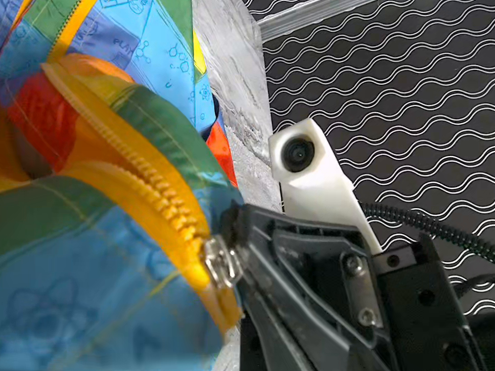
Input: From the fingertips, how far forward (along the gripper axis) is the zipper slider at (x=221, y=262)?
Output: 1.7 cm
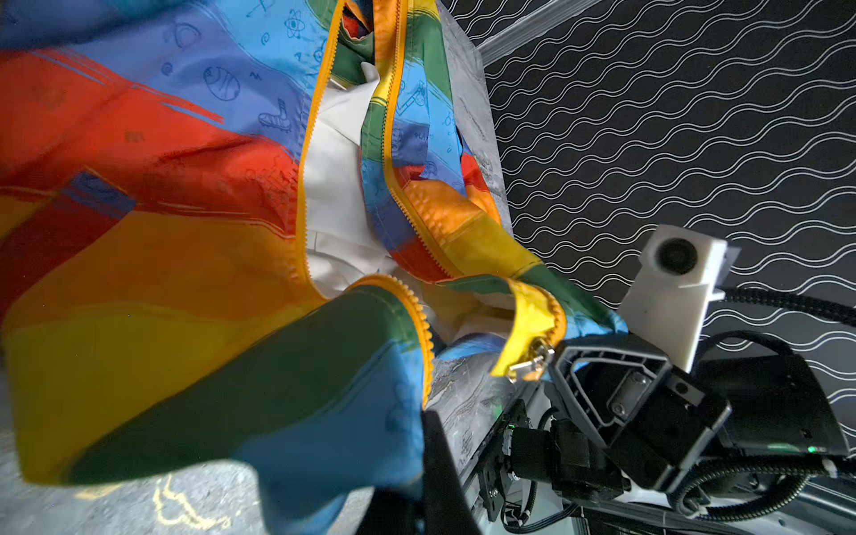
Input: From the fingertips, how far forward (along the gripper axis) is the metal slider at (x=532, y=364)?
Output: 5.3 cm
